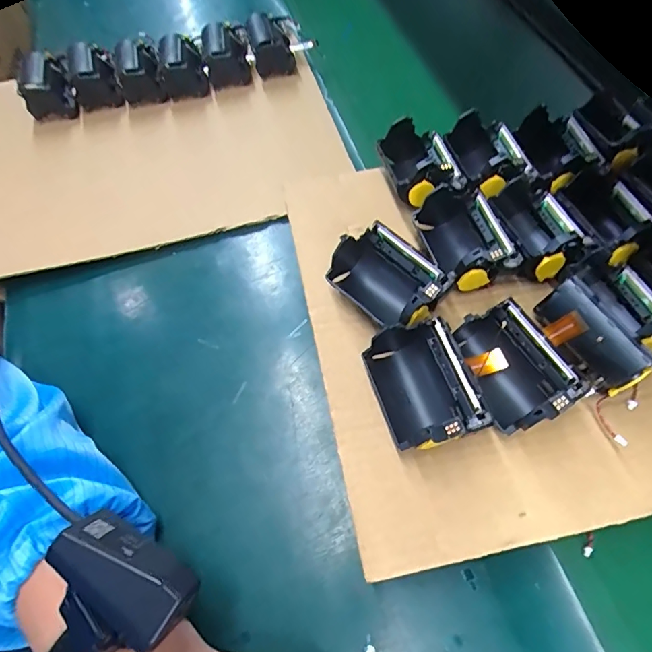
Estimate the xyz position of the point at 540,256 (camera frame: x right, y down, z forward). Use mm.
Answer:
(140, -45, 288)

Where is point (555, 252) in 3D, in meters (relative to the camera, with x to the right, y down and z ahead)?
(0.148, -0.047, 0.283)

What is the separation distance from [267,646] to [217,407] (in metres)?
0.156

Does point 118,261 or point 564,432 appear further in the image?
point 118,261

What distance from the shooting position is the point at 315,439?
0.319 meters

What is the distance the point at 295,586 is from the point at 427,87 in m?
0.508

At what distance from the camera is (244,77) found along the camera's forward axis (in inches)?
19.26

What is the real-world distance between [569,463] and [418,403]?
93 mm

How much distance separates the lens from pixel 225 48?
1.533 feet

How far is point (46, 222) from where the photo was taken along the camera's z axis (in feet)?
1.951

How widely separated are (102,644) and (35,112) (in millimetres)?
521

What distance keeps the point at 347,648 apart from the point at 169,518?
0.138 meters

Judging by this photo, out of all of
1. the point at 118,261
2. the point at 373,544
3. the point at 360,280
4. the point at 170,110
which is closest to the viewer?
the point at 373,544

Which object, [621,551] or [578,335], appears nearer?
[578,335]

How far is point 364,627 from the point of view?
263mm

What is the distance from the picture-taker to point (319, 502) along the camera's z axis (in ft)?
0.972

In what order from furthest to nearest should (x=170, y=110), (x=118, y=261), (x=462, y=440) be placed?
1. (x=170, y=110)
2. (x=118, y=261)
3. (x=462, y=440)

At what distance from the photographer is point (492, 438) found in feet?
0.860

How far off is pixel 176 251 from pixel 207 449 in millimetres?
192

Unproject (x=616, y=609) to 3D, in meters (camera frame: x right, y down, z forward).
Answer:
(0.180, 0.175, 0.271)

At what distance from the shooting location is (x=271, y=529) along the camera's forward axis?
0.292 metres

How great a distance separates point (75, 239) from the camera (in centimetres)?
66.3

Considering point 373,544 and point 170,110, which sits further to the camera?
point 170,110
